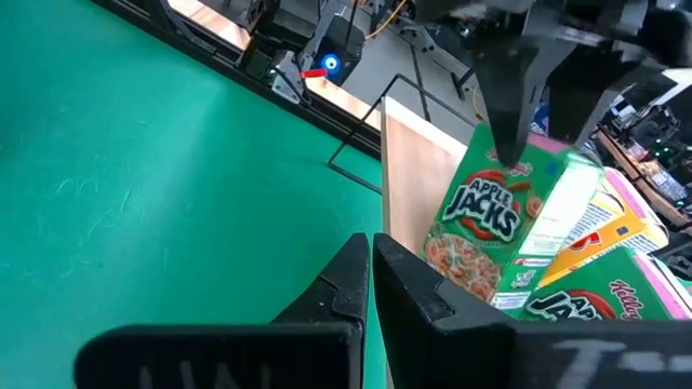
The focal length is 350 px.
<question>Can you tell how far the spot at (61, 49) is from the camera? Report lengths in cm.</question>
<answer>Approximately 41.0 cm.</answer>
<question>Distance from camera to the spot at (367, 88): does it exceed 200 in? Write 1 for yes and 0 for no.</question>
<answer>0</answer>
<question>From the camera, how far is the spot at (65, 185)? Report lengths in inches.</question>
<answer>Approximately 12.4 in.</answer>
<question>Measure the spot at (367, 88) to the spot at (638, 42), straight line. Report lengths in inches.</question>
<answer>Approximately 111.9 in.</answer>
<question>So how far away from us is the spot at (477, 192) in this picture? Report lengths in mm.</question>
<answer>Approximately 241 mm.</answer>
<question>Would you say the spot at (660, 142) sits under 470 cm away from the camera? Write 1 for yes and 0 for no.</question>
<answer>1</answer>
